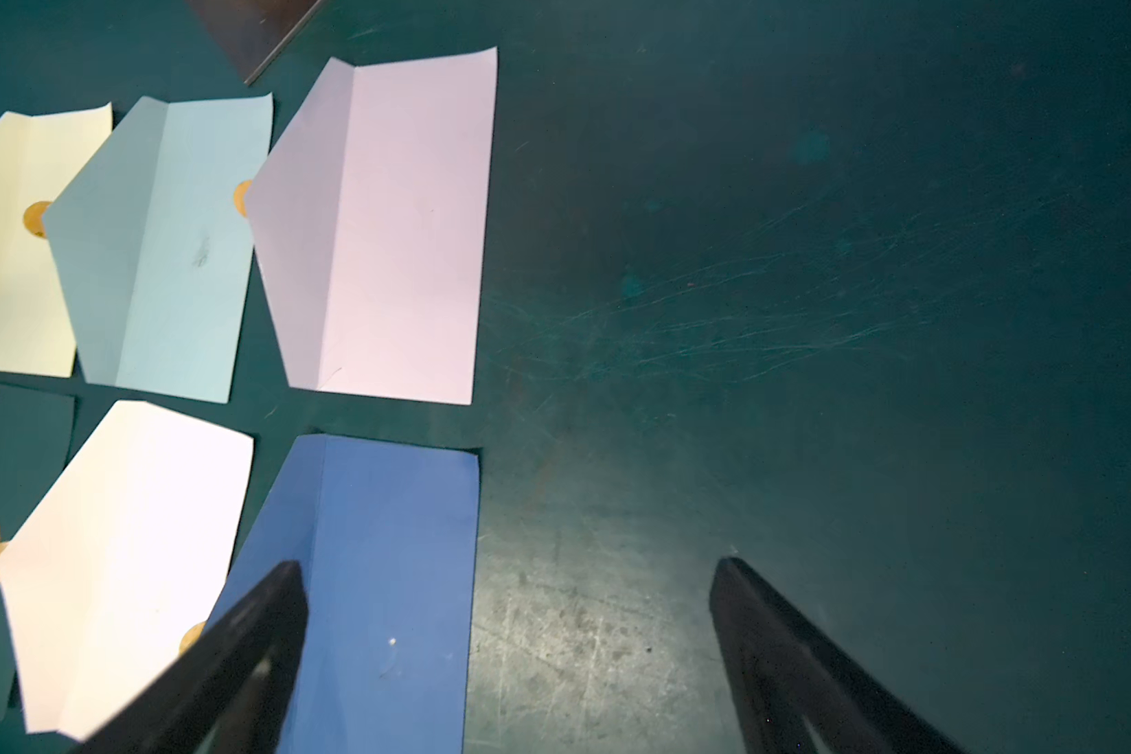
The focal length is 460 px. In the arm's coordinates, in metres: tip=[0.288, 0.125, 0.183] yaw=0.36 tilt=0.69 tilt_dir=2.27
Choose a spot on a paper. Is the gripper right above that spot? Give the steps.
Paper: at (365, 202)
Spot straight below the gripper: (585, 484)
Error right in the picture ≈ -0.147 m
Error up in the picture ≈ 0.172 m
Picture right, in the arm's axes = (cos(yaw), sin(yaw)) = (cos(0.36), sin(0.36)) = (0.936, 0.352)
Picture up, in the arm's axes = (-sin(yaw), cos(yaw)) = (-0.352, 0.936)
Move = error right × picture right + error up × picture up = -0.147 × (0.936, 0.352) + 0.172 × (-0.352, 0.936) = (-0.198, 0.109) m
New position = tip + move = (0.288, 0.125) + (-0.198, 0.109) = (0.090, 0.234) m
Length of the move = √((-0.198)² + 0.109²) = 0.226 m
Lined up (within 0.02 m)? 0.226 ≥ 0.02, so no
